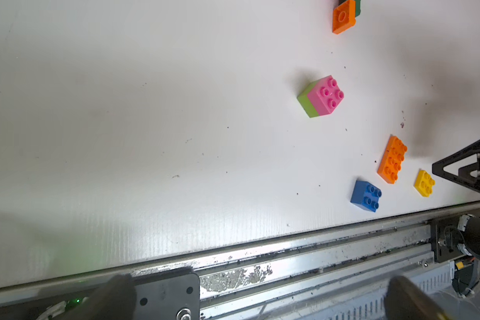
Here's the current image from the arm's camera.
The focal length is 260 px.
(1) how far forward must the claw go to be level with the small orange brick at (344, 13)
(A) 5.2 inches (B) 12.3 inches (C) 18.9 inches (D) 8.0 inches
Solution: B
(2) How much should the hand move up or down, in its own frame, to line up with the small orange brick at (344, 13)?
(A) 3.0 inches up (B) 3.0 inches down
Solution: A
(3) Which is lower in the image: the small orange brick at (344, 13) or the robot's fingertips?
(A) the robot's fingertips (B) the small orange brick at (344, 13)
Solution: A
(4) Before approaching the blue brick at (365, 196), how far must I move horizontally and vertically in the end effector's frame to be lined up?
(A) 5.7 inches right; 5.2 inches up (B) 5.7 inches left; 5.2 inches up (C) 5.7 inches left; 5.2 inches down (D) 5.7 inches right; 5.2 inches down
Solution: D
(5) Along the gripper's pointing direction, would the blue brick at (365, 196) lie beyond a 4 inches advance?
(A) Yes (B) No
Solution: A
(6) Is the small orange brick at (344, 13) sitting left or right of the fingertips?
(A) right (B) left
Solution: A
